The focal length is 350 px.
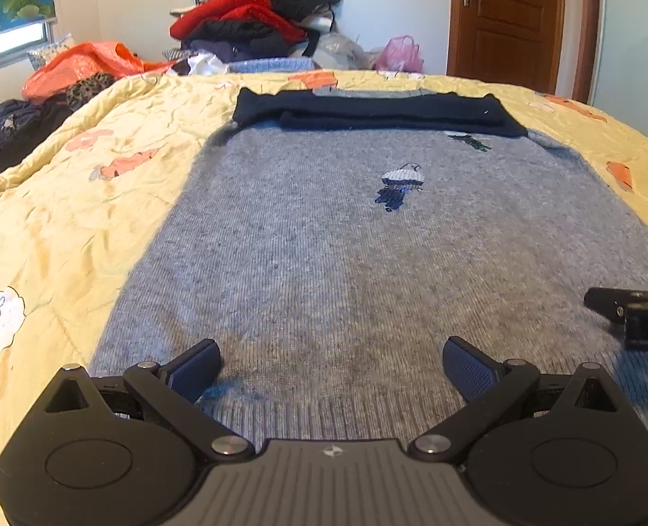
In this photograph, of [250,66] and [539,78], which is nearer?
[250,66]

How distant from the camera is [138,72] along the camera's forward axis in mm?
699

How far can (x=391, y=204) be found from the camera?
9.19 inches

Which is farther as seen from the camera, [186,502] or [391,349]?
[391,349]

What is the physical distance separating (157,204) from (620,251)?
1.167 ft

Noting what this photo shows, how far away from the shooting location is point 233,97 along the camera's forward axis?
19.30 inches

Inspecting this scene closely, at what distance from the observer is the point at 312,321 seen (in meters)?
0.155

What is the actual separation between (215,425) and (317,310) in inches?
3.82

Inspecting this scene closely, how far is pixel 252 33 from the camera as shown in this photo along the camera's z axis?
135.0cm

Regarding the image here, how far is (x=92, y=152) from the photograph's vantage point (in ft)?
1.213

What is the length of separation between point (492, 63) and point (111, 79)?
234.2 centimetres

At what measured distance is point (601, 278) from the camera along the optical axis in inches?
6.54

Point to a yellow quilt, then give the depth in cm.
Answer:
(59, 238), 22.0 cm

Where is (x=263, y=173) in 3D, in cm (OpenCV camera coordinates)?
(-5.0, -7.4, 27.6)

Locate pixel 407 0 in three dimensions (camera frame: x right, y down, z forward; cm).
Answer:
(54.4, -173.2, 175.4)

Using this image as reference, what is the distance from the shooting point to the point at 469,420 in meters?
0.065

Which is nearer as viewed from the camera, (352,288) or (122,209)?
(352,288)

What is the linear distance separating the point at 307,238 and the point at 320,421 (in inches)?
4.44
